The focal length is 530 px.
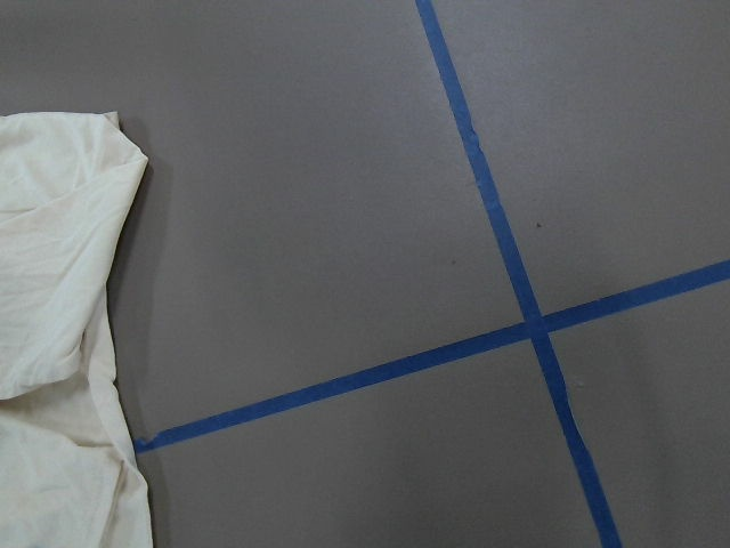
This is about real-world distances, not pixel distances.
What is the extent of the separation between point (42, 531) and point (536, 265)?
0.368 m

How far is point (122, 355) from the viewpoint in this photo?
371mm

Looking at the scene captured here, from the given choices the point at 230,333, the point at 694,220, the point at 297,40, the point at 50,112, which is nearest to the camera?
the point at 694,220

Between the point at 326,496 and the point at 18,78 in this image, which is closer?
the point at 326,496

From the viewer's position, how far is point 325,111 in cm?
36.5

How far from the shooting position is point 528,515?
0.957ft

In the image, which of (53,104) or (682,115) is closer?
(682,115)

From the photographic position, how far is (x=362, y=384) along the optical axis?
32.6cm

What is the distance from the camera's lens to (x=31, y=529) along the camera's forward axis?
0.355 m

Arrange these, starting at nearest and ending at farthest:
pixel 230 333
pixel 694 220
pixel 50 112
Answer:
1. pixel 694 220
2. pixel 230 333
3. pixel 50 112

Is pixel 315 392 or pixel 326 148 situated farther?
pixel 326 148

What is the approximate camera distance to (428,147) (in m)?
0.342

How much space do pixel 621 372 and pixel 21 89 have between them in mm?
498

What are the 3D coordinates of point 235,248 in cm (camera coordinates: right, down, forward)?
(-9.0, -1.7, 36.4)

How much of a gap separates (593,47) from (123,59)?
346mm

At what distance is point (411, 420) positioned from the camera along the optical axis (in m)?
0.316

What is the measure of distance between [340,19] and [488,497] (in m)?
0.328

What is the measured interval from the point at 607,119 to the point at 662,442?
187 mm

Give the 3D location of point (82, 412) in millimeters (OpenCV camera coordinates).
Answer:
(-197, 97, 366)

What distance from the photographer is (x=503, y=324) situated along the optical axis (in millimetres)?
312

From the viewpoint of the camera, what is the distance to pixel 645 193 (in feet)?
1.003

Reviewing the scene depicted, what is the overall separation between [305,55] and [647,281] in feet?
0.885

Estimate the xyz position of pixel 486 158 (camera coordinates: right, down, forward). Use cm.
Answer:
(7.5, -7.2, 33.2)
